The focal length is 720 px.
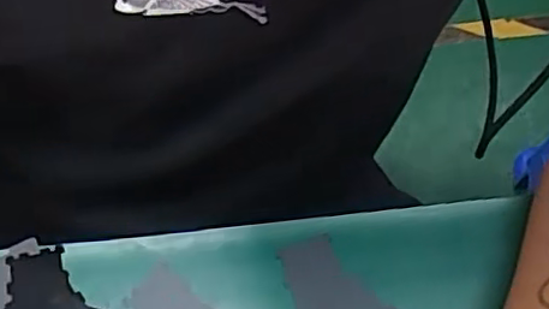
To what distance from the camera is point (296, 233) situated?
1.417 ft

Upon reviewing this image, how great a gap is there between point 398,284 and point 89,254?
0.604ft

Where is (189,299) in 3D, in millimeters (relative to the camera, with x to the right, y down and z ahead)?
(-49, 85, 421)

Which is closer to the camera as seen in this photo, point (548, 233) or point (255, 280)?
point (548, 233)

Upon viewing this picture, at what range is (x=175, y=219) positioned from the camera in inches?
22.17

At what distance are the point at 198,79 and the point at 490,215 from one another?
182mm

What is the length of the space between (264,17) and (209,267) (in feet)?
0.52

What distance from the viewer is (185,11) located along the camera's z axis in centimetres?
31.1

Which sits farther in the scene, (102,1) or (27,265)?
(27,265)

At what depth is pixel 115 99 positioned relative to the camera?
40.3 centimetres

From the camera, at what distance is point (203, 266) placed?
42.9 centimetres

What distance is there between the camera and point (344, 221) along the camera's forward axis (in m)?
0.43

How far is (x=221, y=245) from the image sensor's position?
0.43 metres

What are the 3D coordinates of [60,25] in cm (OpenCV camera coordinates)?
(-9.6, -5.8, 33.0)

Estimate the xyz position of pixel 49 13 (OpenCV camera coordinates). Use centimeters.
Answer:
(-9.8, -6.1, 32.1)

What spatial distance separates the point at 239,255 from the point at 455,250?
0.13m

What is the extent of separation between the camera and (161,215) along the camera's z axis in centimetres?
55.4

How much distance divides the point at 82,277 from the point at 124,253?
2.8 centimetres

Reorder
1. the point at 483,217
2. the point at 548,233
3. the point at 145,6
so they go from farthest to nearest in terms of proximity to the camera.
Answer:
the point at 483,217 > the point at 548,233 > the point at 145,6

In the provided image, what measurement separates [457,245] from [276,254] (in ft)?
0.35

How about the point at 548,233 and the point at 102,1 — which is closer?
the point at 102,1

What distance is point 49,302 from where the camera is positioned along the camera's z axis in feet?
1.40

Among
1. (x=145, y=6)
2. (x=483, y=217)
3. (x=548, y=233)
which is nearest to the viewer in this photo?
(x=145, y=6)
